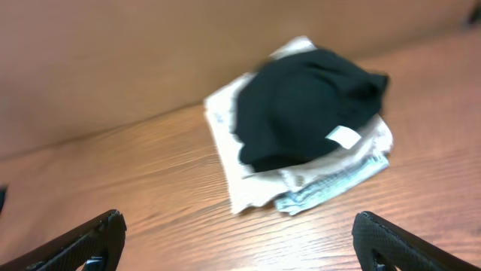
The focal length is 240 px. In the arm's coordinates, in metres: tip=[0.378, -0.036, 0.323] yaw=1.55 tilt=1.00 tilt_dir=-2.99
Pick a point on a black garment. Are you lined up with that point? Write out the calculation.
Black garment: at (311, 93)
Spot straight below the gripper: (295, 269)
Gap right in the picture ≈ 0.056 m
Gap up in the picture ≈ 0.218 m
Picture right, in the arm's axes = (cos(yaw), sin(yaw)) = (cos(1.55), sin(1.55)) = (0.021, 1.000)
Picture up, in the arm's axes = (-sin(yaw), cos(yaw)) = (-1.000, 0.021)
Move = gap right × picture right + gap up × picture up = 0.056 × (0.021, 1.000) + 0.218 × (-1.000, 0.021) = (-0.217, 0.061) m
Goal = tip + move = (0.378, -0.036) + (-0.217, 0.061) = (0.161, 0.025) m
Distance to move = √((-0.217)² + 0.061²) = 0.225 m
Lined up (within 0.02 m)? 0.225 ≥ 0.02, so no
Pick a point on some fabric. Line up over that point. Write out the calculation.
Fabric: at (254, 187)
Spot straight below the gripper: (295, 269)
Gap right in the picture ≈ -0.051 m
Gap up in the picture ≈ 0.118 m
Picture right, in the arm's axes = (cos(yaw), sin(yaw)) = (cos(1.55), sin(1.55)) = (0.021, 1.000)
Picture up, in the arm's axes = (-sin(yaw), cos(yaw)) = (-1.000, 0.021)
Move = gap right × picture right + gap up × picture up = -0.051 × (0.021, 1.000) + 0.118 × (-1.000, 0.021) = (-0.119, -0.049) m
Goal = tip + move = (0.378, -0.036) + (-0.119, -0.049) = (0.259, -0.085) m
Distance to move = √((-0.119)² + (-0.049)²) = 0.129 m
Already lined up (within 0.02 m)? 0.129 ≥ 0.02, so no
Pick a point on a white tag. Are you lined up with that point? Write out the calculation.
White tag: at (343, 135)
Spot straight below the gripper: (295, 269)
Gap right in the picture ≈ 0.089 m
Gap up in the picture ≈ 0.154 m
Picture right, in the arm's axes = (cos(yaw), sin(yaw)) = (cos(1.55), sin(1.55)) = (0.021, 1.000)
Picture up, in the arm's axes = (-sin(yaw), cos(yaw)) = (-1.000, 0.021)
Move = gap right × picture right + gap up × picture up = 0.089 × (0.021, 1.000) + 0.154 × (-1.000, 0.021) = (-0.152, 0.092) m
Goal = tip + move = (0.378, -0.036) + (-0.152, 0.092) = (0.226, 0.056) m
Distance to move = √((-0.152)² + 0.092²) = 0.178 m
Lined up (within 0.02 m)? 0.178 ≥ 0.02, so no
